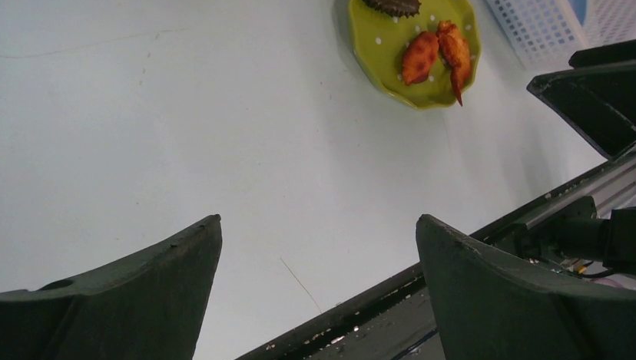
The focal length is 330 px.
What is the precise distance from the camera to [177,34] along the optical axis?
0.301m

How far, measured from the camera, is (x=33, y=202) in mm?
254

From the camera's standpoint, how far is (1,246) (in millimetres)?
246

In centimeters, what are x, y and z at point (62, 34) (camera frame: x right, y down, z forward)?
(-20.6, -11.8, 26.6)

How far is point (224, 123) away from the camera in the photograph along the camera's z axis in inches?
12.42

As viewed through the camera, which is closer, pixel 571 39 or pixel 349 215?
pixel 349 215

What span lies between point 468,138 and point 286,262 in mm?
298

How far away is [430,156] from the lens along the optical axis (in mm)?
418

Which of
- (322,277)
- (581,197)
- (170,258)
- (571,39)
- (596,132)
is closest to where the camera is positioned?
(170,258)

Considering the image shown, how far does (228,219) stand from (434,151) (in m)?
0.268

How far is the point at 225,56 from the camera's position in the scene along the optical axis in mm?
318

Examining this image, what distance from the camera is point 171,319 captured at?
0.100 meters

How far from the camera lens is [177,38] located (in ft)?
0.988

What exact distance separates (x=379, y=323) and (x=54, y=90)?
1.254 feet

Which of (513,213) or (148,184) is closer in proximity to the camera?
(148,184)

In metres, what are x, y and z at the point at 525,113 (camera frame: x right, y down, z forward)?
(0.319, -0.103, 0.500)

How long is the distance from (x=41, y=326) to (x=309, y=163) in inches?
11.81

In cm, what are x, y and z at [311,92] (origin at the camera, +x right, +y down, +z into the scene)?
(-0.7, -9.4, 35.3)

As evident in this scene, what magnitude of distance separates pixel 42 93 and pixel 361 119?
291 mm

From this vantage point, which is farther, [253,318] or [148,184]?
[253,318]

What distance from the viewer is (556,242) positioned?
0.496 m

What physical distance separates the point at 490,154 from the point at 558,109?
0.233 meters

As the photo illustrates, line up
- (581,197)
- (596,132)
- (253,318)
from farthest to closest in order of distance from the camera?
(581,197)
(253,318)
(596,132)
